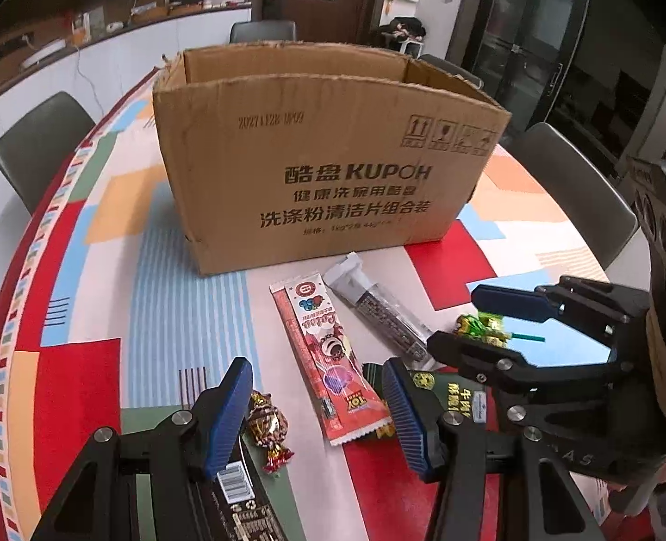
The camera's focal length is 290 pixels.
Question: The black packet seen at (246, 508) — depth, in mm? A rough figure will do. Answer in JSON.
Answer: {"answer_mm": 109}

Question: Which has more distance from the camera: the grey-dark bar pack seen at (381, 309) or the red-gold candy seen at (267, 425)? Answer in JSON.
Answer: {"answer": "grey-dark bar pack"}

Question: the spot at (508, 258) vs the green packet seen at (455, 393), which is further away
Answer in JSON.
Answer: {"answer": "spot at (508, 258)"}

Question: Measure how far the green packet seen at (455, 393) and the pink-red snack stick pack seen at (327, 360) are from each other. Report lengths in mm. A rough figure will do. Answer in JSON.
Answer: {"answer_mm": 86}

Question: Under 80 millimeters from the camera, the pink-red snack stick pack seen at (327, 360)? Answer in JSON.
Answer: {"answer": false}

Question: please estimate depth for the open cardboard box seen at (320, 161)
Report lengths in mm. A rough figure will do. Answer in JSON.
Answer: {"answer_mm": 157}

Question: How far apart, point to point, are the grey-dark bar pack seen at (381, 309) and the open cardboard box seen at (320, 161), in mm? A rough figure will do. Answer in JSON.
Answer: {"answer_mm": 110}

